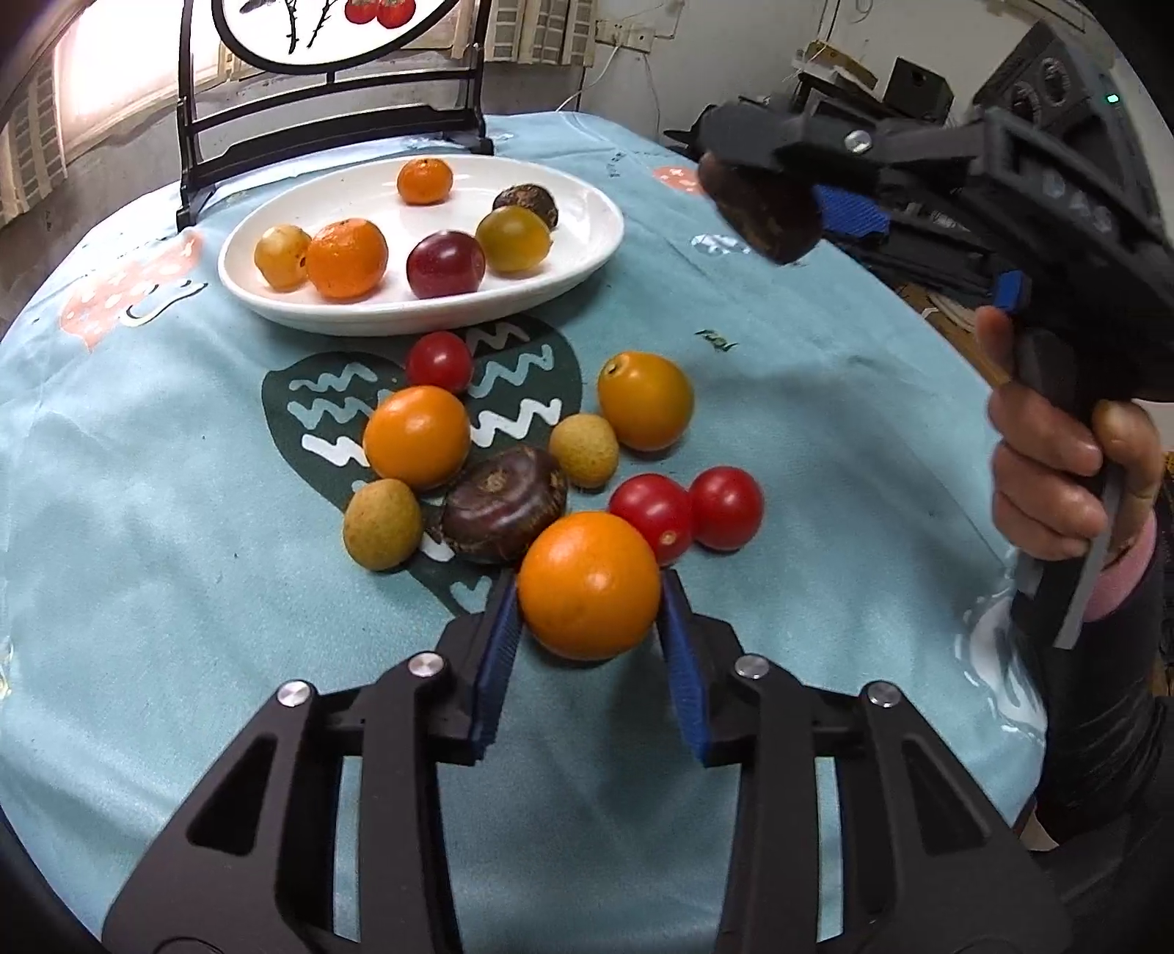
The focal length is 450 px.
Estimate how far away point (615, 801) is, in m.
0.101
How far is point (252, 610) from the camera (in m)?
0.112
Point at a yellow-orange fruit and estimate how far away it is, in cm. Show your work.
Pixel: (644, 400)
Opposite edges: (645, 352), (645, 453)
Span in pixels = 453 − 352 = 101 px
Physical span ≈ 3.9 cm
Distance = focal length × physical span / span in pixels = 450 × 3.9 / 101 = 17.4 cm
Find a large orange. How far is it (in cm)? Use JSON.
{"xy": [588, 585], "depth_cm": 10.3}
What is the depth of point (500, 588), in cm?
11.1
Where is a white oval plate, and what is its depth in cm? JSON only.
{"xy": [579, 197], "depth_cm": 29.0}
